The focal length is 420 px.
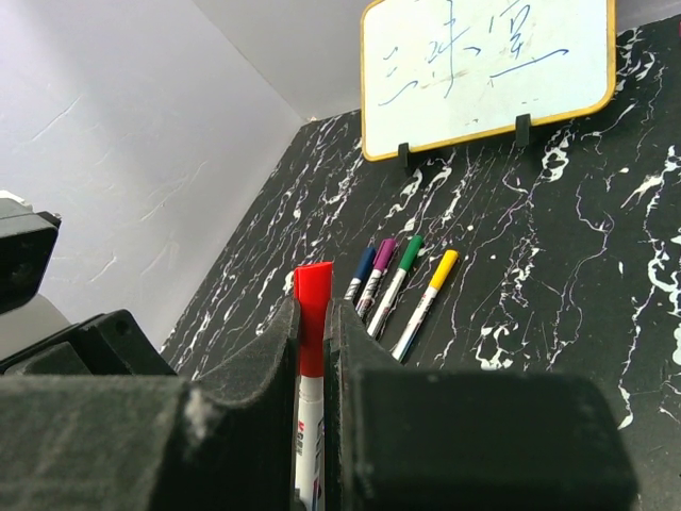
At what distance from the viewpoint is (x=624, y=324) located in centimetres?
28.0

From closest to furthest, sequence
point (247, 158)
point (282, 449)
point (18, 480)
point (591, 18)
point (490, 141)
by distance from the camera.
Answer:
point (18, 480), point (282, 449), point (591, 18), point (490, 141), point (247, 158)

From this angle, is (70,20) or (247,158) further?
(247,158)

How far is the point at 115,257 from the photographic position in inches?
27.22

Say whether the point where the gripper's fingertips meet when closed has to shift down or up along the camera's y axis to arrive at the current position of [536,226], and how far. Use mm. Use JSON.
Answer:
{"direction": "up", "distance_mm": 46}

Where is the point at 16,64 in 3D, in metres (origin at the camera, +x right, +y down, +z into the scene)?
(-0.465, -0.279, 0.593)

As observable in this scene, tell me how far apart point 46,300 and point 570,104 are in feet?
1.394

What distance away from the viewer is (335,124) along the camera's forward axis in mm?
772

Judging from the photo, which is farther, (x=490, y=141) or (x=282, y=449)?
(x=490, y=141)

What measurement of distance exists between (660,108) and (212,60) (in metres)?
0.701

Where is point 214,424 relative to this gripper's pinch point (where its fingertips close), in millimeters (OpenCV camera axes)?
(-5, 1, -105)

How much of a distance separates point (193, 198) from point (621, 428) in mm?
801

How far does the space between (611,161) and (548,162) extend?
5.5 cm

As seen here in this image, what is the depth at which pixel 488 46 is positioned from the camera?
43.7 cm

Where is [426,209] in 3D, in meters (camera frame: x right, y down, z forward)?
(0.097, -0.057, 0.477)

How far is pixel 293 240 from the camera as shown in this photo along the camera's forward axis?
0.630 metres

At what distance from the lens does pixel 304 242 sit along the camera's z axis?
0.605 meters

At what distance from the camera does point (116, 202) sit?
0.687 meters

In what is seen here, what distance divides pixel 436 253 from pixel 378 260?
2.69 inches

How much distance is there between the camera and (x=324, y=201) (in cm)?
63.5

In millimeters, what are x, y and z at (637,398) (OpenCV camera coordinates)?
(181, 85, 252)

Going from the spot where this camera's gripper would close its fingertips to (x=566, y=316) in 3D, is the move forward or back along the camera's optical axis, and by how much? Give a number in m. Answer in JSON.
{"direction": "forward", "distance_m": 0.158}

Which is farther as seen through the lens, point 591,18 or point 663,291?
point 591,18

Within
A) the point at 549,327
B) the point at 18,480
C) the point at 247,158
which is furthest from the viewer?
the point at 247,158

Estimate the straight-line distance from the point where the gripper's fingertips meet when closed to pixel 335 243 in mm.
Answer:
407

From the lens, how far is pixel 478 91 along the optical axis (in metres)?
0.446

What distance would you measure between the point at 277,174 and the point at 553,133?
1.723 feet
